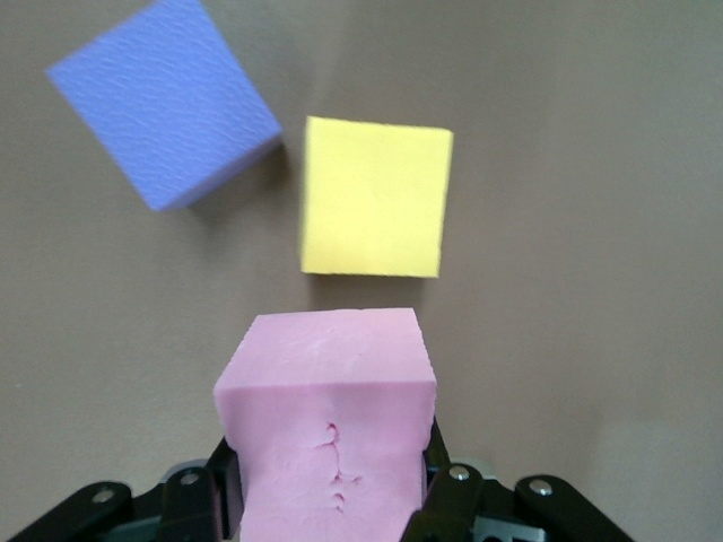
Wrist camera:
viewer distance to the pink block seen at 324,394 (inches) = 5
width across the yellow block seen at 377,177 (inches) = 2
